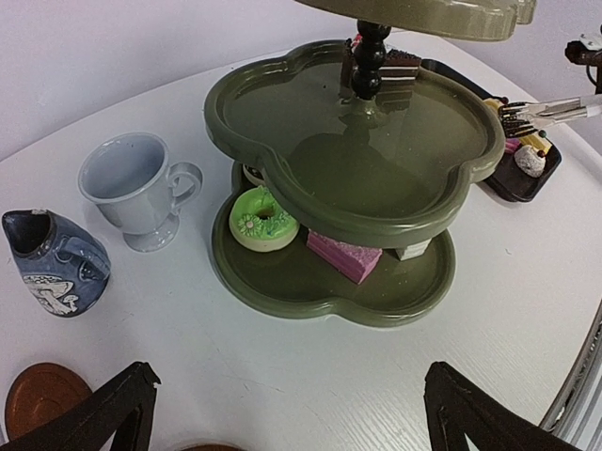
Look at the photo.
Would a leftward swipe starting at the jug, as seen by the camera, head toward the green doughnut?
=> no
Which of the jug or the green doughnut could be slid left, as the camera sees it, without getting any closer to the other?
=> the jug
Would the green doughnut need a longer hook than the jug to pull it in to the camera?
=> yes
